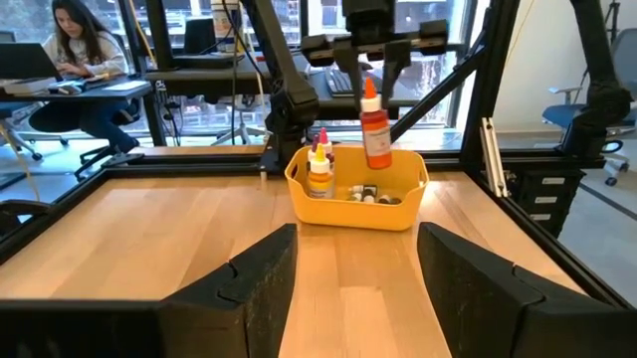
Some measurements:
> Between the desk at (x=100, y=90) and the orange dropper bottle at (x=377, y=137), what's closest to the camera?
the orange dropper bottle
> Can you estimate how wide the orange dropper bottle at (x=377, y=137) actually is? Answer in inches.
about 1.4 in
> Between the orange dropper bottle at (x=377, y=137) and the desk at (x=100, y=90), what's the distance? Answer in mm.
about 1789 mm
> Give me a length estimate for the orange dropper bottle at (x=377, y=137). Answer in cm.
about 11.7 cm
